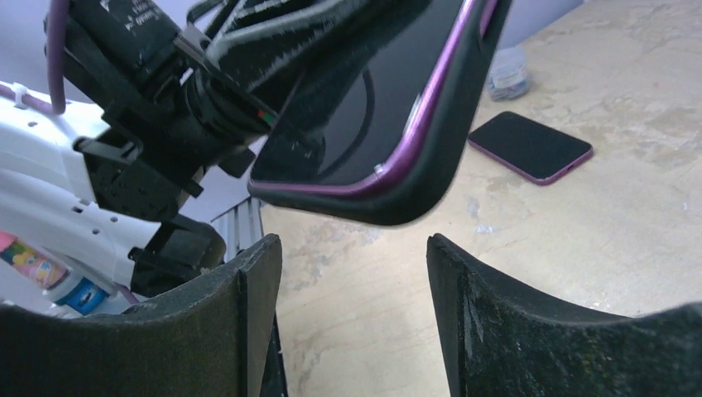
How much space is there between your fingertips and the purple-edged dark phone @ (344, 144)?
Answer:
73 mm
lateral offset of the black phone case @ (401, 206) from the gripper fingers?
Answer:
10 mm right
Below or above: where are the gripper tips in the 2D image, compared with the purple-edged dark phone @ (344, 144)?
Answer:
below
